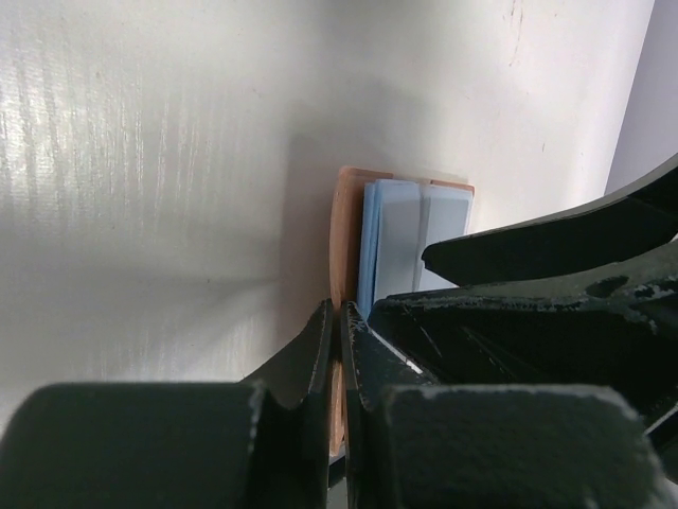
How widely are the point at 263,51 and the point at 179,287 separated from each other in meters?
0.08

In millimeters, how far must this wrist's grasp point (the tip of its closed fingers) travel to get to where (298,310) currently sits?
21

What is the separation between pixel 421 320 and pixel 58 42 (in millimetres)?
121

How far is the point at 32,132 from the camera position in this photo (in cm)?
8.9

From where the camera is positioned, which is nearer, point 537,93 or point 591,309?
point 591,309

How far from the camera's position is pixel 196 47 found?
0.363 ft

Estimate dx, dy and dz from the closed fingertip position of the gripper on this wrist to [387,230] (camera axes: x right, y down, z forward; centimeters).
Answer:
(2.3, -2.8, 0.8)

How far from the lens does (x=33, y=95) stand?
0.288ft

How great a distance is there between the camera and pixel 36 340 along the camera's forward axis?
3.94 inches

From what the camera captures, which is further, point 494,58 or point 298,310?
point 494,58

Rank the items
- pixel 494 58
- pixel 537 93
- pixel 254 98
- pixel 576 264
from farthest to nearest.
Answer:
pixel 537 93
pixel 494 58
pixel 576 264
pixel 254 98

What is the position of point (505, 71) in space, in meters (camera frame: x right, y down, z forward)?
(0.110, -0.118, 0.255)

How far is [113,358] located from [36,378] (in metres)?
0.02

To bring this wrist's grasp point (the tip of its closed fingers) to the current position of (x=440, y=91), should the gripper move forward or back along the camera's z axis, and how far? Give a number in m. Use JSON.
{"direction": "forward", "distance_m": 0.055}

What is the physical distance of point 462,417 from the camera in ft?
0.10

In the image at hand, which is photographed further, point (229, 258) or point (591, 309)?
point (229, 258)

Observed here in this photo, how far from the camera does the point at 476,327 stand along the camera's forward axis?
0.12 meters

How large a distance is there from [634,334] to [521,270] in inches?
3.27

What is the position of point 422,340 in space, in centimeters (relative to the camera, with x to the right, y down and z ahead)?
(3.1, 2.8, 14.0)

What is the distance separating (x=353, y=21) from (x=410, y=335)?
0.378 ft

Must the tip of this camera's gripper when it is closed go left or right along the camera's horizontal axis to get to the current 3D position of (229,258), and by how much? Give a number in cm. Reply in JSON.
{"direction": "left", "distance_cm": 3.2}

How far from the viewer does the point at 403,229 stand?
6.78 inches

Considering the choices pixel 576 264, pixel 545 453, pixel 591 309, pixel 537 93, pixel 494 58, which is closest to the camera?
pixel 545 453

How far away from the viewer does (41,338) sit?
3.96 inches

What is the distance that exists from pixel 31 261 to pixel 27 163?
0.87 inches

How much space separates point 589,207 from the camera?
0.16 meters

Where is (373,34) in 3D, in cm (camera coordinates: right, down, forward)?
(1.6, -8.7, 15.9)
